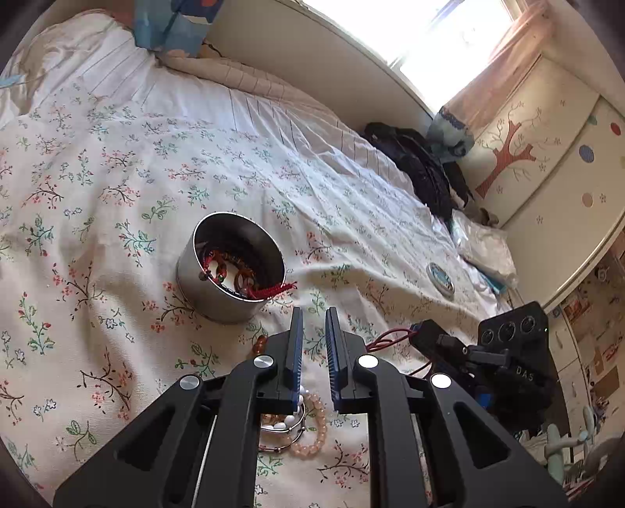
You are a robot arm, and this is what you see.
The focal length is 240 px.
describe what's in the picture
A black two-jaw gripper is over a bed with a floral cover, with a round metal container and beaded jewelry on it, a bright window behind and another black device with a camera at the right.
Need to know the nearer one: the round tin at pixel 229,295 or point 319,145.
The round tin at pixel 229,295, it seems.
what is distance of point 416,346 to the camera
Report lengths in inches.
About 5.7 inches.
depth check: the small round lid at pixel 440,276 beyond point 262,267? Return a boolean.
True
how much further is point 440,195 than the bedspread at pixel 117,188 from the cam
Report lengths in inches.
By about 29.2 inches.
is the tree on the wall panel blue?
no, it's reddish-brown
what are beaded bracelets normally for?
wearing on the wrist as jewelry
